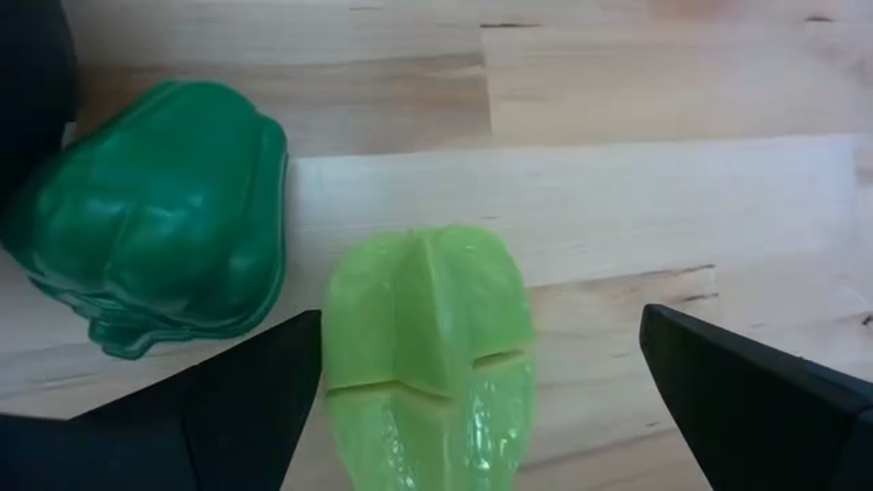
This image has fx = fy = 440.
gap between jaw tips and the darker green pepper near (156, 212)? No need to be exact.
3 inches
